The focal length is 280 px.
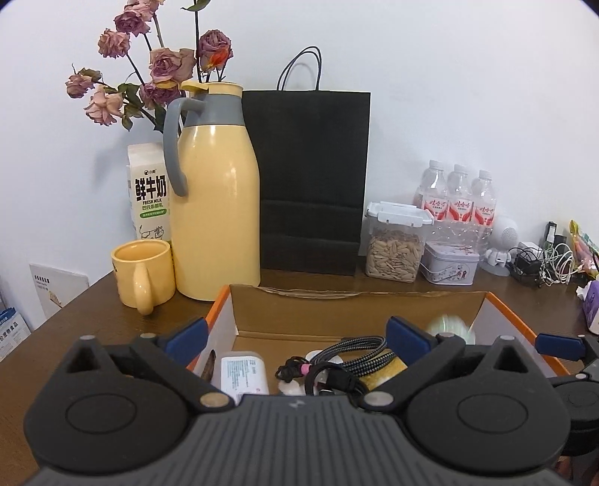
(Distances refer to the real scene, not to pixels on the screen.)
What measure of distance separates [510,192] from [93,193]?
1.107 meters

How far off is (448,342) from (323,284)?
0.390 metres

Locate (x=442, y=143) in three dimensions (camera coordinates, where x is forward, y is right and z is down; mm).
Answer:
(516, 313, -231)

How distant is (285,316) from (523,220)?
2.155ft

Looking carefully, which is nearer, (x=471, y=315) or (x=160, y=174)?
(x=471, y=315)

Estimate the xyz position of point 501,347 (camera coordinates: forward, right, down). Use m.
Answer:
(0.074, 0.071, 0.034)

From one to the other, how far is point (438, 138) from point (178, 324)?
0.598 meters

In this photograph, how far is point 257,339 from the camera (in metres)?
0.317

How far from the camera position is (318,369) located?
0.640 feet

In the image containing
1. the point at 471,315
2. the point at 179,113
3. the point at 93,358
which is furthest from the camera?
the point at 471,315

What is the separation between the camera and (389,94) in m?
0.495

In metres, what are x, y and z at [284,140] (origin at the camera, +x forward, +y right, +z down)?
(0.457, -0.022, -0.189)

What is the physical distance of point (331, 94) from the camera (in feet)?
1.359

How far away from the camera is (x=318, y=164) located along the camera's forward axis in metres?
0.459

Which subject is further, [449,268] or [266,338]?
[449,268]

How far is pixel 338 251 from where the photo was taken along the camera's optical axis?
497 millimetres

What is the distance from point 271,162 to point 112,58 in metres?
0.581

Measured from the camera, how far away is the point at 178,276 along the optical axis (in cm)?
39.8

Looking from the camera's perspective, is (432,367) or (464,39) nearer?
(432,367)

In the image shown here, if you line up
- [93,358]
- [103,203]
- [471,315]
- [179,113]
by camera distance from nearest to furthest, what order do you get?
[93,358] < [179,113] < [471,315] < [103,203]

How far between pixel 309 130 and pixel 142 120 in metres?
0.431

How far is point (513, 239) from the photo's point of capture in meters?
0.499

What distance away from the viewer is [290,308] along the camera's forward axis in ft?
1.010
